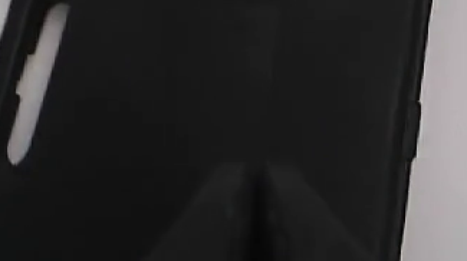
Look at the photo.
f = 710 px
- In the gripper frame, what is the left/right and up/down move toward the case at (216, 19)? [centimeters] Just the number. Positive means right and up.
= (-1.3, -3.3)
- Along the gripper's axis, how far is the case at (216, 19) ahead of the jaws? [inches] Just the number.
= 8.9
